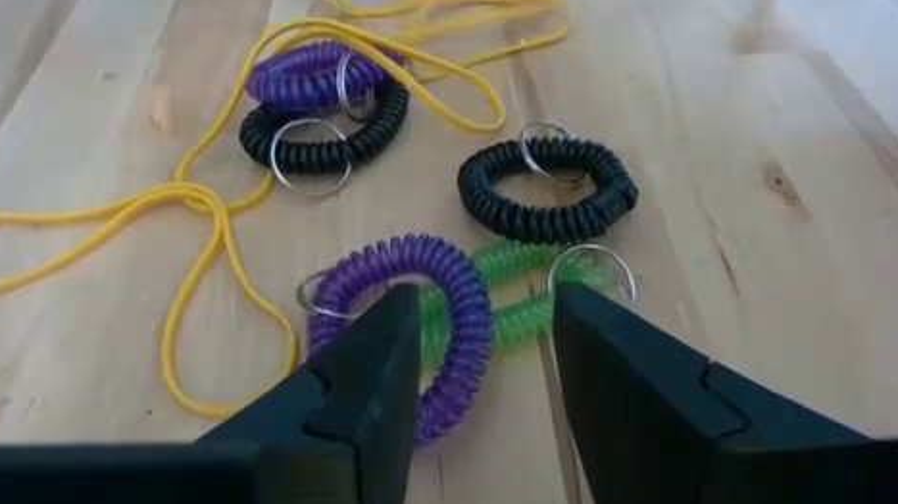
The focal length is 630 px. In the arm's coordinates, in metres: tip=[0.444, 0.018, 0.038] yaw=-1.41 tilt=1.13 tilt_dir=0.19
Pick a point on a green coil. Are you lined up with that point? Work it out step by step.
Green coil: pixel (523, 285)
Spot straight below the gripper: (500, 439)
Error right in the picture ≈ 0.009 m
Error up in the picture ≈ 0.041 m
Picture right, in the arm's axes = (cos(yaw), sin(yaw)) = (cos(-1.41), sin(-1.41)) = (0.160, -0.987)
Picture up, in the arm's axes = (-sin(yaw), cos(yaw)) = (0.987, 0.160)
Move = error right * picture right + error up * picture up = 0.009 * (0.160, -0.987) + 0.041 * (0.987, 0.160) = (0.042, -0.002) m
Target = tip + move = (0.444, 0.018) + (0.042, -0.002) = (0.486, 0.016) m
Length of the move = sqrt(0.042^2 + (-0.002)^2) = 0.042 m
Lined up (within 0.02 m)? 0.042 >= 0.02, so no
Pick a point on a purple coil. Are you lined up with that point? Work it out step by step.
Purple coil: pixel (466, 324)
Spot straight below the gripper: (500, 439)
Error right in the picture ≈ -0.007 m
Error up in the picture ≈ 0.019 m
Picture right, in the arm's axes = (cos(yaw), sin(yaw)) = (cos(-1.41), sin(-1.41)) = (0.160, -0.987)
Picture up, in the arm's axes = (-sin(yaw), cos(yaw)) = (0.987, 0.160)
Move = error right * picture right + error up * picture up = -0.007 * (0.160, -0.987) + 0.019 * (0.987, 0.160) = (0.018, 0.010) m
Target = tip + move = (0.444, 0.018) + (0.018, 0.010) = (0.462, 0.028) m
Length of the move = sqrt(0.018^2 + 0.010^2) = 0.021 m
Lined up (within 0.02 m)? 0.021 >= 0.02, so no
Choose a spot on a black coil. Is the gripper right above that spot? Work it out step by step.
Black coil: pixel (545, 189)
Spot straight below the gripper: (500, 439)
Error right in the picture ≈ 0.019 m
Error up in the picture ≈ 0.077 m
Picture right, in the arm's axes = (cos(yaw), sin(yaw)) = (cos(-1.41), sin(-1.41)) = (0.160, -0.987)
Picture up, in the arm's axes = (-sin(yaw), cos(yaw)) = (0.987, 0.160)
Move = error right * picture right + error up * picture up = 0.019 * (0.160, -0.987) + 0.077 * (0.987, 0.160) = (0.079, -0.006) m
Target = tip + move = (0.444, 0.018) + (0.079, -0.006) = (0.523, 0.012) m
Length of the move = sqrt(0.079^2 + (-0.006)^2) = 0.079 m
Lined up (within 0.02 m)? 0.079 >= 0.02, so no
